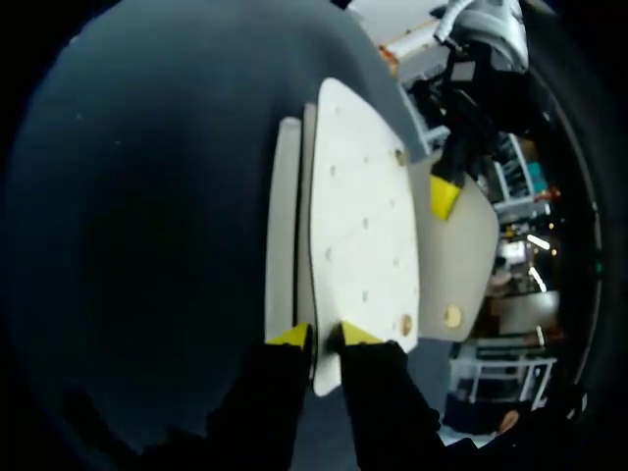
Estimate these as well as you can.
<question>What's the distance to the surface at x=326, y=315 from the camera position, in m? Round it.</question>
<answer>0.11</answer>
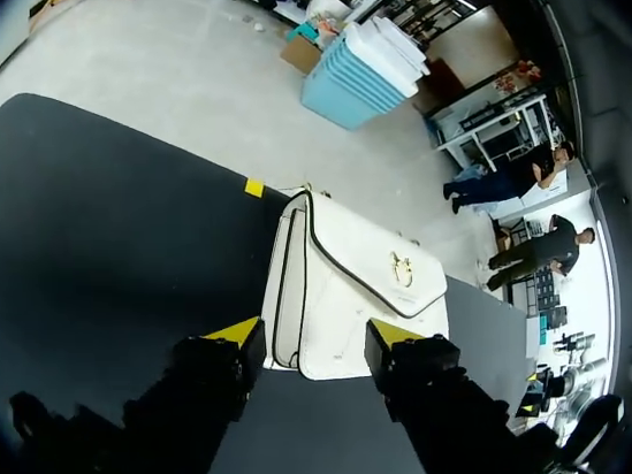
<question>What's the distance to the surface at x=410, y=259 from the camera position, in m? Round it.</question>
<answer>0.22</answer>
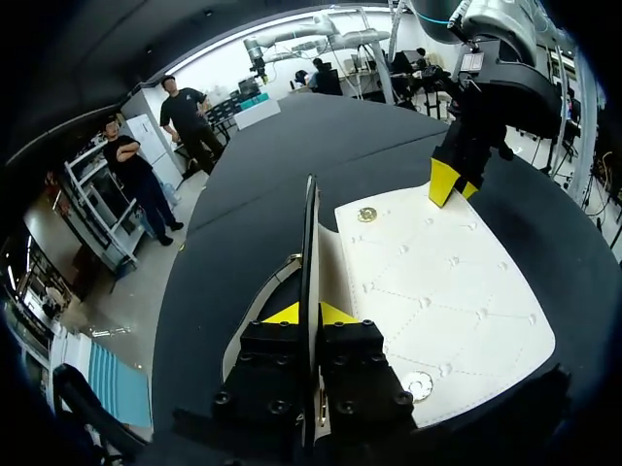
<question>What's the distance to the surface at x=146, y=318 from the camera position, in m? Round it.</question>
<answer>1.42</answer>
